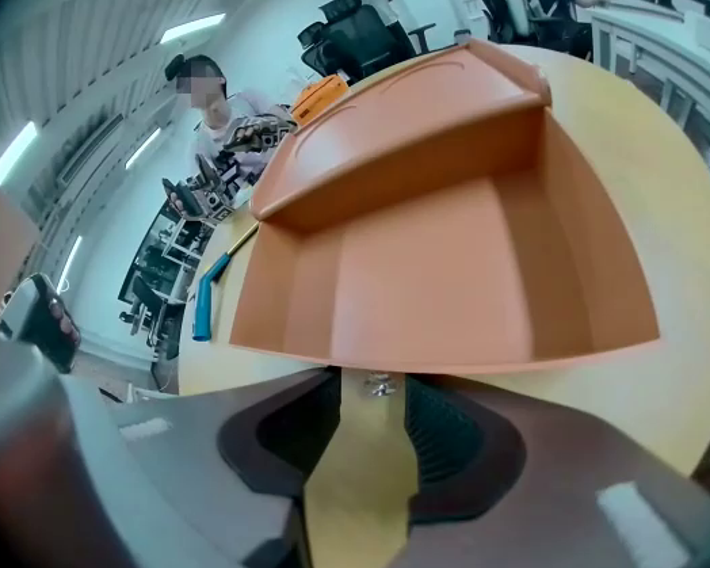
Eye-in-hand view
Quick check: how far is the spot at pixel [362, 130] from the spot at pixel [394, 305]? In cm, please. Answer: ~14.7 cm.
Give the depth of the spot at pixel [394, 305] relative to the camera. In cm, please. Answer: ~14.0 cm.
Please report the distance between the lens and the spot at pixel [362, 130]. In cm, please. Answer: ~14.8 cm.
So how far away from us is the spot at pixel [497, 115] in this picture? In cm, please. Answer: ~7.4 cm.
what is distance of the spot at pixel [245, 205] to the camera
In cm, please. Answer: ~50.3 cm.
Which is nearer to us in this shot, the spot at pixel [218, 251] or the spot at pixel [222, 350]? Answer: The spot at pixel [222, 350].
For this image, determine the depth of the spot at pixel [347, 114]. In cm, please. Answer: ~17.4 cm.
